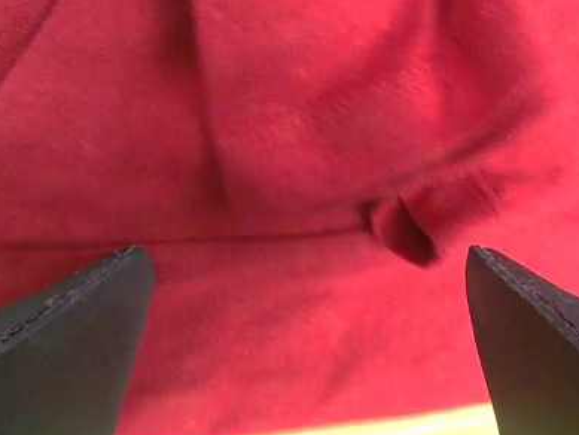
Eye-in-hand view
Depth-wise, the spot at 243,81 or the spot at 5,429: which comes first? spot at 5,429
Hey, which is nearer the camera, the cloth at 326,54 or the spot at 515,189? cloth at 326,54
